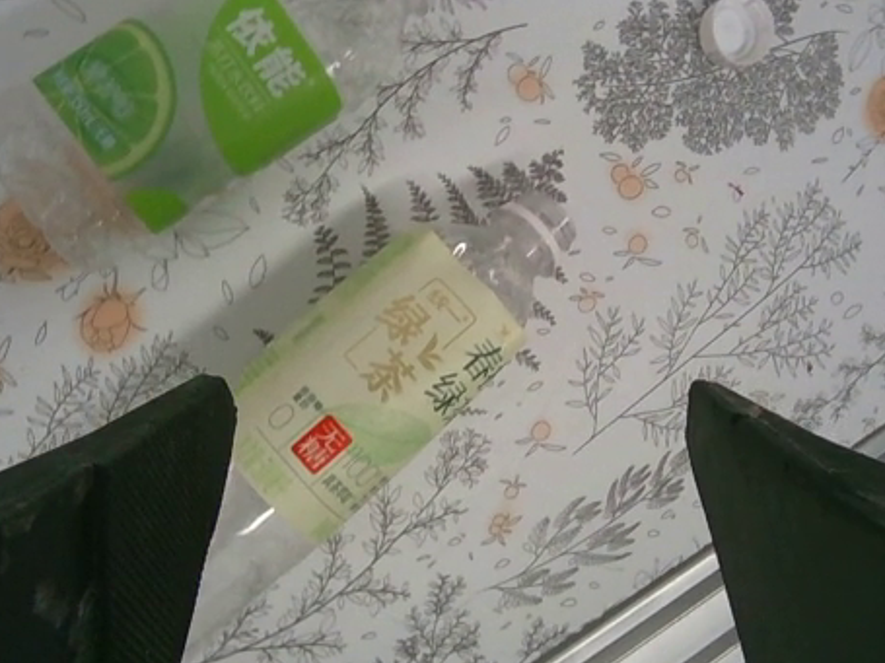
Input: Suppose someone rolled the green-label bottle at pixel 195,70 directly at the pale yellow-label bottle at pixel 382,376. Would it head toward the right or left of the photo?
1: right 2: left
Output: 1
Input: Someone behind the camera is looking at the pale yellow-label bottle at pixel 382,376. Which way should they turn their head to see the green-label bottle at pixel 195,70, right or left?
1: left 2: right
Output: 1
